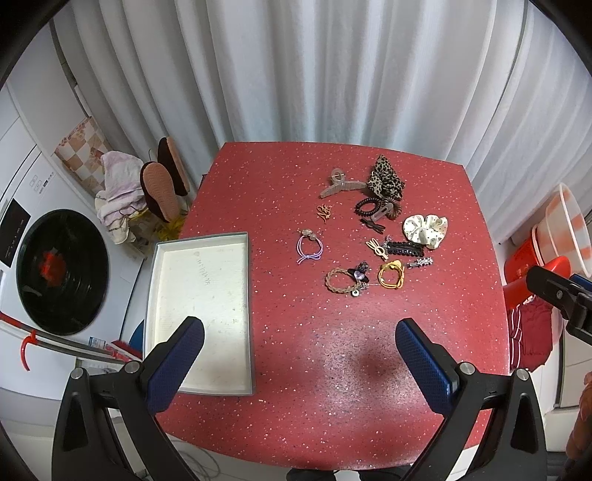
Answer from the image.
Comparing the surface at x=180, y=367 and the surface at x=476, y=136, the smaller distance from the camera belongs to the surface at x=180, y=367.
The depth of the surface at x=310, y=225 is 46.9 cm.
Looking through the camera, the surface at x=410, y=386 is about 31.3 cm away.
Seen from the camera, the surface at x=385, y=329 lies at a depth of 36.5 cm.
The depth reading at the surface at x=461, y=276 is 40.0 cm.
